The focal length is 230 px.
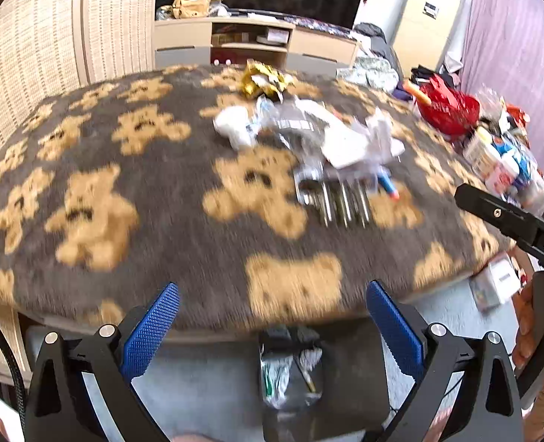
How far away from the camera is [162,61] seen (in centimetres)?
110.6

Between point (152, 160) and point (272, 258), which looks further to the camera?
point (152, 160)

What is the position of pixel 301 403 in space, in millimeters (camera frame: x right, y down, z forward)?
(62, 395, 381)

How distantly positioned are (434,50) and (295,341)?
84.92 inches

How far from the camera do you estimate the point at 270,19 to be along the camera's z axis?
3.573 ft

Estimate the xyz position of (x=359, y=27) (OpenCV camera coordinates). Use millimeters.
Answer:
(705, -1570, 1281)

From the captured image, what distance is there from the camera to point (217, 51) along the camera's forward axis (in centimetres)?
120.3

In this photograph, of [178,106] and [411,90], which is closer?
[178,106]

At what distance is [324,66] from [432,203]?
1481mm

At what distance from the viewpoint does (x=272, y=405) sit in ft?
1.22

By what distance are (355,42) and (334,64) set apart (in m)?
0.24

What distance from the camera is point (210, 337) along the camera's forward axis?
0.15 m

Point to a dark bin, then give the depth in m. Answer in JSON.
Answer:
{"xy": [352, 391], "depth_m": 0.315}

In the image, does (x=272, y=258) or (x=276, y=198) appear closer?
(x=272, y=258)

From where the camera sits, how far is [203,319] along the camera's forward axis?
0.500 ft

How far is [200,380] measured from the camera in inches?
15.94

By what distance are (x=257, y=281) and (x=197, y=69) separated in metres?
0.49

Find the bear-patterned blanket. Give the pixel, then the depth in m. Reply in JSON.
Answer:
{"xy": [132, 201], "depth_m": 0.192}

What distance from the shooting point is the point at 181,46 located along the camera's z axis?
1.06 m
